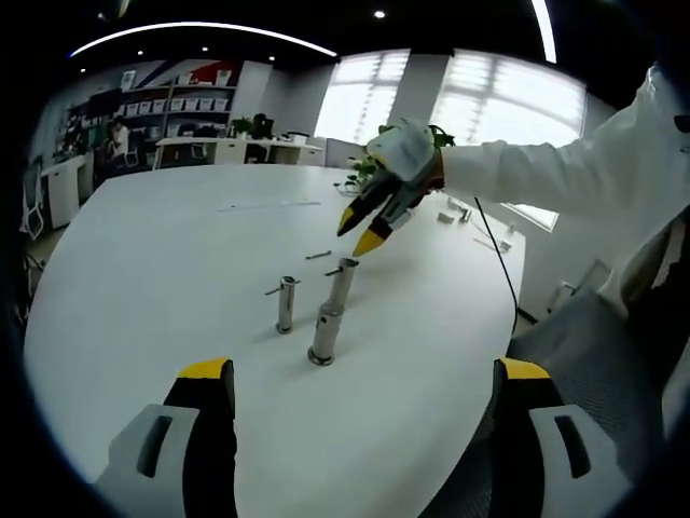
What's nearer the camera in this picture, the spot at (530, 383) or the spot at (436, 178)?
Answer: The spot at (530, 383).
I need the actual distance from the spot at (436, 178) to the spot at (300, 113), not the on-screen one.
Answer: 5.075 m.
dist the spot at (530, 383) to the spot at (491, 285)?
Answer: 0.476 m.
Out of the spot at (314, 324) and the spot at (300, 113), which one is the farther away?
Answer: The spot at (300, 113).
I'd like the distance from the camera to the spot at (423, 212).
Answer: 0.915 m.
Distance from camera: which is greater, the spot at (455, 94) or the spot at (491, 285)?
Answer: The spot at (455, 94).
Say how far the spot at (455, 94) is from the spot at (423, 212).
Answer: 2.288 m.
